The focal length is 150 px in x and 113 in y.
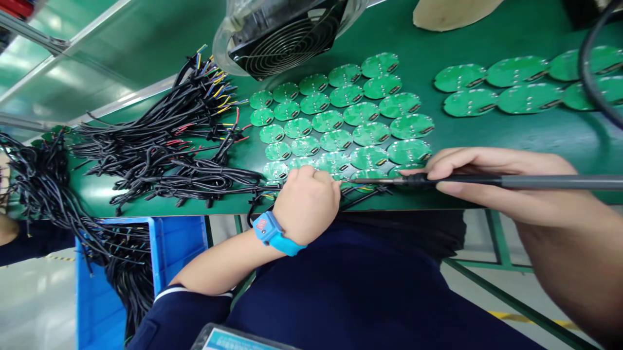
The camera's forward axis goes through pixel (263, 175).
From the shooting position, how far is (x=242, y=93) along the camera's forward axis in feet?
0.991

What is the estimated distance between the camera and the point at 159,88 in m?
0.376

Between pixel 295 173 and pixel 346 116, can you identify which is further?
pixel 346 116

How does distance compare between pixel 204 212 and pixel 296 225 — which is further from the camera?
pixel 204 212

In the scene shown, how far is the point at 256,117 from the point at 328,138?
138 millimetres

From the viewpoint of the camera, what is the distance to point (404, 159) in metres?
0.199

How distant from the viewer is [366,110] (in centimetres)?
21.7

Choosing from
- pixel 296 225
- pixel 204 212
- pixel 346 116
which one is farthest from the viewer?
pixel 204 212

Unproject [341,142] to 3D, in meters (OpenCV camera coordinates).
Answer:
(0.114, -0.065, 0.226)

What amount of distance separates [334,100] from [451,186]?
0.200 m

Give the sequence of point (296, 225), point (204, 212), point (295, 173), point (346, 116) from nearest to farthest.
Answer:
point (296, 225) → point (295, 173) → point (346, 116) → point (204, 212)

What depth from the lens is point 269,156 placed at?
0.865ft

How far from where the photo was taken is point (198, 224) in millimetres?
499

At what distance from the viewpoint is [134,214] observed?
0.394m

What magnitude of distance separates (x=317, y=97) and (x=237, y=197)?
25.9cm

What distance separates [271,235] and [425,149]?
0.235m

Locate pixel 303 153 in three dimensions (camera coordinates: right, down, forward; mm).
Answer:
(64, -46, 242)

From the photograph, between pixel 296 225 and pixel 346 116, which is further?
pixel 346 116

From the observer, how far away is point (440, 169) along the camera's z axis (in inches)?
5.51

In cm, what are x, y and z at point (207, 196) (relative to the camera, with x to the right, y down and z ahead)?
(-9.2, 4.6, 25.1)

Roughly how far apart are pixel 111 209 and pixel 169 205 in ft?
0.565

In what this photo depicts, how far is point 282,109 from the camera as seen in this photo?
0.860 feet

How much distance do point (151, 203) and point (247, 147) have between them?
0.293 metres
